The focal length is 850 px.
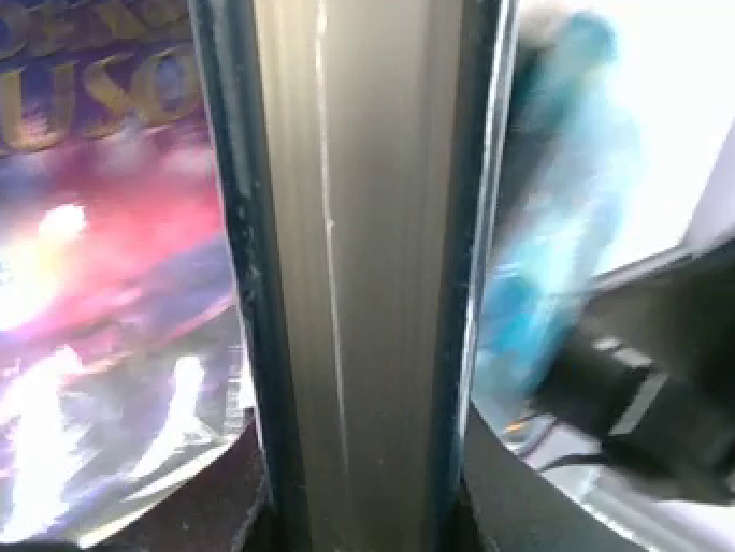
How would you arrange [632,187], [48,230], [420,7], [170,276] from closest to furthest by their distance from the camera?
[420,7]
[48,230]
[170,276]
[632,187]

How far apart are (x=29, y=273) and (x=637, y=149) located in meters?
0.346

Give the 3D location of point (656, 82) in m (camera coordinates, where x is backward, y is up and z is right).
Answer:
(-0.569, 0.131, 0.196)

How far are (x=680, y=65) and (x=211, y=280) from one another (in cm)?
44.6

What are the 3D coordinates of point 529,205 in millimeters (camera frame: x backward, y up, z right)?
(-377, 32, 73)

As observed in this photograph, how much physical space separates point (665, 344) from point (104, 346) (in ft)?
0.676

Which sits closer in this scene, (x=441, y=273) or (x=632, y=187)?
(x=441, y=273)

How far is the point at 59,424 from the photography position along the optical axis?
0.820 ft

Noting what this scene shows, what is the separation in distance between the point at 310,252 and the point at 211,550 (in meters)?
0.028

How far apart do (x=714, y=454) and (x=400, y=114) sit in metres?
0.503

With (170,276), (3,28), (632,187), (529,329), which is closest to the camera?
(3,28)

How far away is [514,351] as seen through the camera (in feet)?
1.431

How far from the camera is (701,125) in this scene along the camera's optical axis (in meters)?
0.695

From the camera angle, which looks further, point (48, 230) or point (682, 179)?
point (682, 179)

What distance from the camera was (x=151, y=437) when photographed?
0.939 ft

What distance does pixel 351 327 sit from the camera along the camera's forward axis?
0.075m

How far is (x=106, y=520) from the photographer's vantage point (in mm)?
285

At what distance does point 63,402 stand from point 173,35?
110 millimetres

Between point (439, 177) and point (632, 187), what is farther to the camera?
point (632, 187)

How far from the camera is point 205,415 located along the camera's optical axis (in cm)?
30.5

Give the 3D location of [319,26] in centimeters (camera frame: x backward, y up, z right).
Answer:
(-5.9, 1.7, -0.3)

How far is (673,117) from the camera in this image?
62.8 centimetres

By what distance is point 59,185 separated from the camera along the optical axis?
0.215 meters
